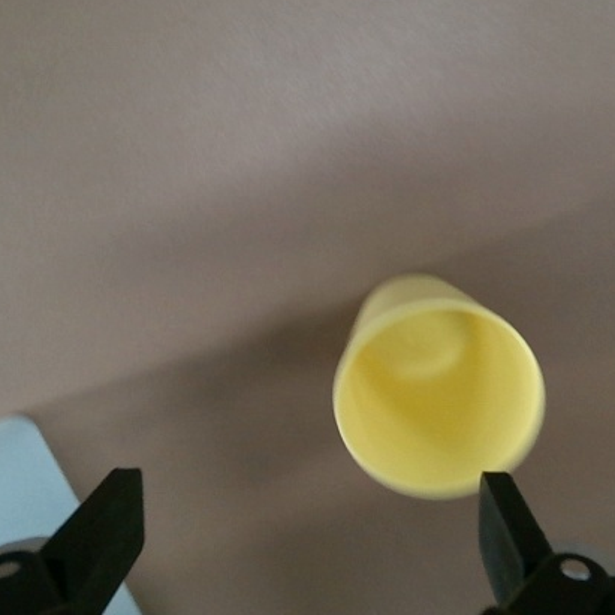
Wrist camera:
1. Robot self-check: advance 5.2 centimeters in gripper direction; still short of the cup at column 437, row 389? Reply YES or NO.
YES
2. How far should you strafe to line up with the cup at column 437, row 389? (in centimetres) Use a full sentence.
The lateral move that lines the hand up with the cup at column 437, row 389 is 5.3 centimeters to the right.
